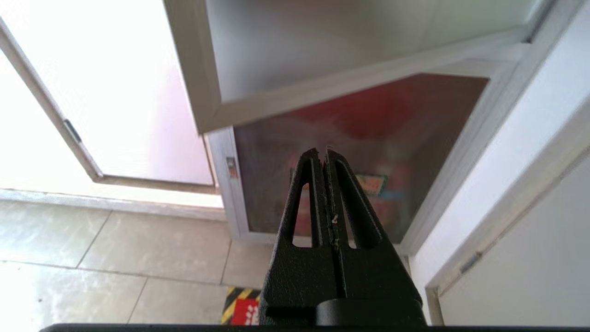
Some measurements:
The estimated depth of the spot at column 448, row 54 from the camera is 17.9 inches.
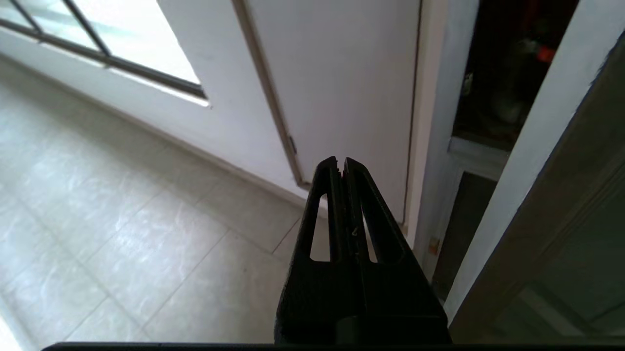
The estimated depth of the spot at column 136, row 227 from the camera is 70.2 inches.
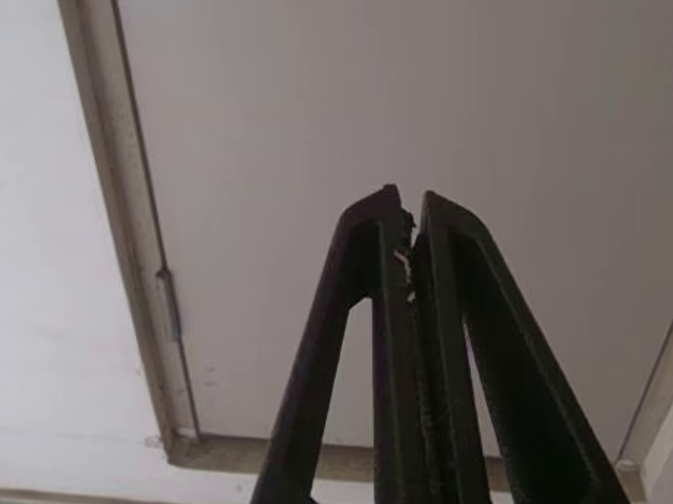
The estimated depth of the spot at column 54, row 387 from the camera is 40.7 inches.
